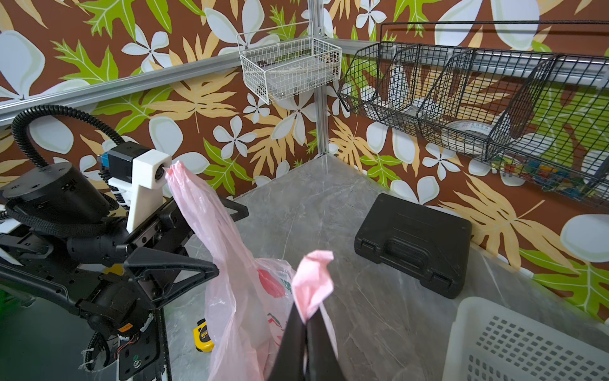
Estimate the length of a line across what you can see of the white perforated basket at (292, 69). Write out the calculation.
Physical span ≈ 29.7 cm
Edge pixels: (242, 70), (341, 53)
Span in pixels = √((341 − 242)² + (70 − 53)²) = 100 px
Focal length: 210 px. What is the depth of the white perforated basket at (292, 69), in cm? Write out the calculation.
Distance from the camera = focal length × physical span / span in pixels = 210 × 29.7 / 100 = 62.4 cm
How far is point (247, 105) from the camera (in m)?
0.714
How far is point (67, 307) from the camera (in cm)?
37.0
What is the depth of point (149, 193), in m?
0.235
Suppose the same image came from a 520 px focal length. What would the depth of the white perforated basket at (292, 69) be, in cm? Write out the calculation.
Distance from the camera = focal length × physical span / span in pixels = 520 × 29.7 / 100 = 154.4 cm
